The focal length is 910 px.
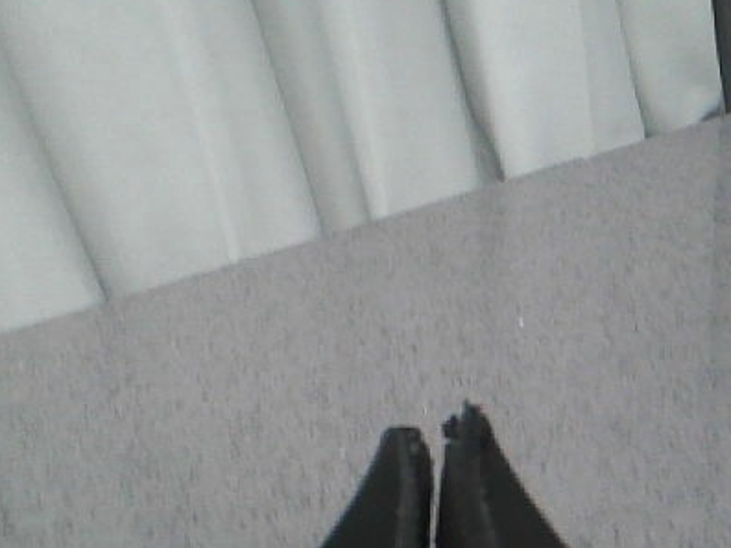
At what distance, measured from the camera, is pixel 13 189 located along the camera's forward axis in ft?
1.969

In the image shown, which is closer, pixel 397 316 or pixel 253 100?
pixel 397 316

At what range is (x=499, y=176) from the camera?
735 millimetres

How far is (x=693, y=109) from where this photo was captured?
0.788m

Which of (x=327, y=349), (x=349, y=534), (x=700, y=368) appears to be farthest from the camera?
(x=327, y=349)

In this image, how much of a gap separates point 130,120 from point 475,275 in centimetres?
25.6

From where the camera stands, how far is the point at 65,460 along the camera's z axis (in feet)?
1.629

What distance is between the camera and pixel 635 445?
1.379 feet

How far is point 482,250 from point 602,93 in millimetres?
190

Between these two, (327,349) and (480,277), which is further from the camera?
(480,277)

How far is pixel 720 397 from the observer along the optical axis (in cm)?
43.8

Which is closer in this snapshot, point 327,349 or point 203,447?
point 203,447

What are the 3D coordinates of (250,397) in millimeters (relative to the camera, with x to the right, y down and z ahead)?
(-63, 68, 515)

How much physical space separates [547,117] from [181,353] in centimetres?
33.6

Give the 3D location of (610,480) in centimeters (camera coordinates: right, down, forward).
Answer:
(10.9, 9.2, 40.4)

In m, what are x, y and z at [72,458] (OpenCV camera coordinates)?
(-0.152, 0.096, 0.497)

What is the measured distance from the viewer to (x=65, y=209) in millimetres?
635

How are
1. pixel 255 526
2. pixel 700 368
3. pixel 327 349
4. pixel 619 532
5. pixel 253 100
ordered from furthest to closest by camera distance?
pixel 253 100, pixel 327 349, pixel 700 368, pixel 255 526, pixel 619 532

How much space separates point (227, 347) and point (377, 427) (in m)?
0.134

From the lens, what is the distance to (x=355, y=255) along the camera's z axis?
644mm

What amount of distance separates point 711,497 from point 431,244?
296mm

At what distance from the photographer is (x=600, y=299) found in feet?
1.752

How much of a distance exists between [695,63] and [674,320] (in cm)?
35.5
